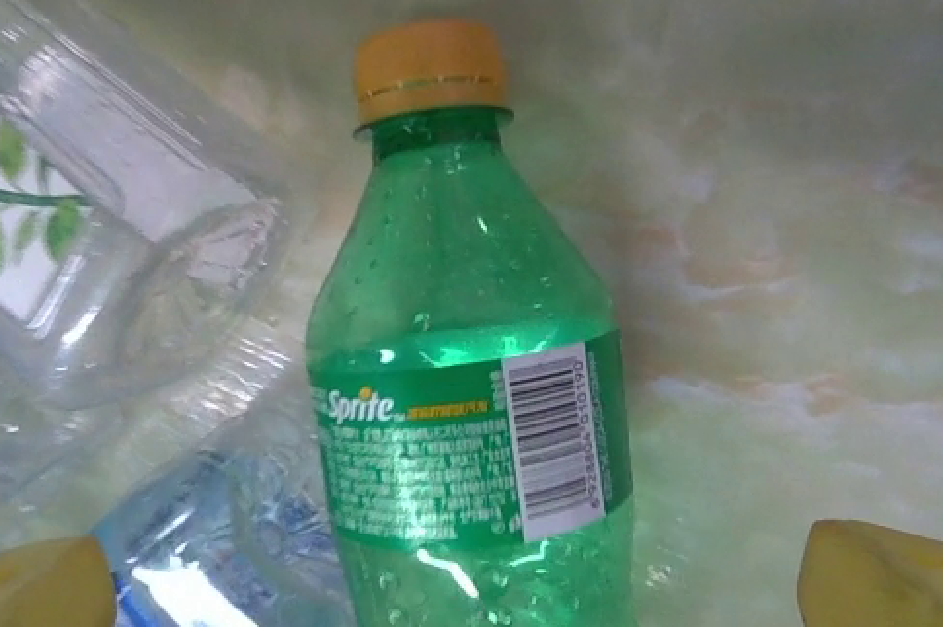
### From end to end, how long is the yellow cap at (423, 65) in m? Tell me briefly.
around 0.028 metres

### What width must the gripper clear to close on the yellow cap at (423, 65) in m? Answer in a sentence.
It's about 0.017 metres across.

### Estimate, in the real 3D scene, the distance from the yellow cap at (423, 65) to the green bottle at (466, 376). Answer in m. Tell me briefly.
Around 0.059 metres, point to point.

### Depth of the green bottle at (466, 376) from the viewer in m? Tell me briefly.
Depth: 0.125 metres.

